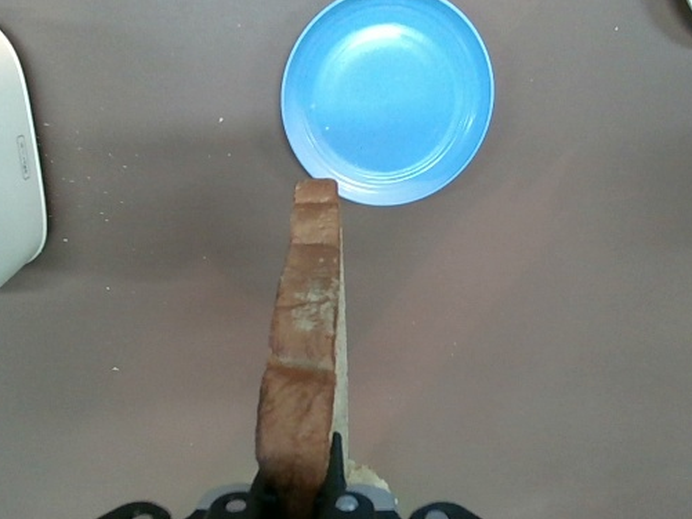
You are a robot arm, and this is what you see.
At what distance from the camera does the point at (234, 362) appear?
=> Approximately 60.8cm
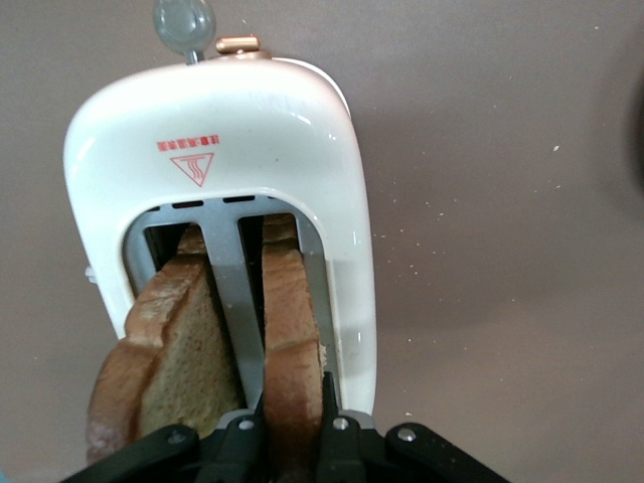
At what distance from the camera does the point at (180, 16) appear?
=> Approximately 14.4cm
